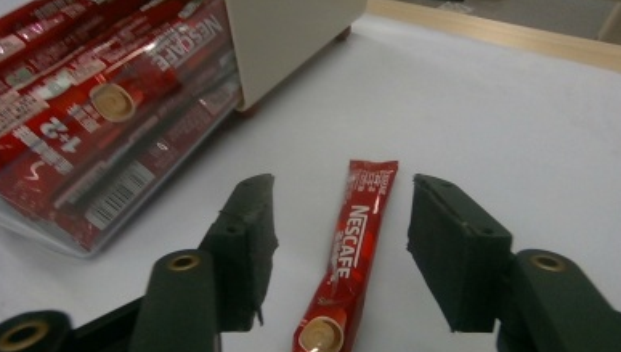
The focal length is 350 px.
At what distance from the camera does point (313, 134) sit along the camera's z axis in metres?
0.217

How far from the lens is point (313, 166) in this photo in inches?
7.83

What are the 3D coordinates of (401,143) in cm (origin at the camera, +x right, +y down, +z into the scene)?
(5.5, -1.9, 21.0)

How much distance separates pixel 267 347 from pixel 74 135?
111 millimetres

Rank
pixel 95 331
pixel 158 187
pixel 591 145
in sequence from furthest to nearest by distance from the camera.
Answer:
pixel 591 145, pixel 158 187, pixel 95 331

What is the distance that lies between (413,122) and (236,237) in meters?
0.177

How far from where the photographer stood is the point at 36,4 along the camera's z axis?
0.192 metres

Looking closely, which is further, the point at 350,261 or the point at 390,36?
the point at 390,36

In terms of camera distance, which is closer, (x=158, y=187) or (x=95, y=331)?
(x=95, y=331)

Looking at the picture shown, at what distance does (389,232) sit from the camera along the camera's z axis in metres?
0.169

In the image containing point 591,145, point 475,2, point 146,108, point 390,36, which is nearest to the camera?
point 146,108

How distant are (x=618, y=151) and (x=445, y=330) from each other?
0.159 m

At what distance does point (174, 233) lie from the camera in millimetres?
171

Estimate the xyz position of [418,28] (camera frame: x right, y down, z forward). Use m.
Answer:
(0.096, -0.132, 0.310)

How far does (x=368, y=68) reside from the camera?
26.7 cm

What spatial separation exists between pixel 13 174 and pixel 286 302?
110 millimetres

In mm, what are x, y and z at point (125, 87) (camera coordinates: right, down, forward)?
(-77, -37, 145)

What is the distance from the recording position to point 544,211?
17.5 centimetres

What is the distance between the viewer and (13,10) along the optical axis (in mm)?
187

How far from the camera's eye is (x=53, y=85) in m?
0.153

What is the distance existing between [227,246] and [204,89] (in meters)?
0.126

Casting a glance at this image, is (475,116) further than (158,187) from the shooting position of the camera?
Yes

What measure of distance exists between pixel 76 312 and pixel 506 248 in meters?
0.163
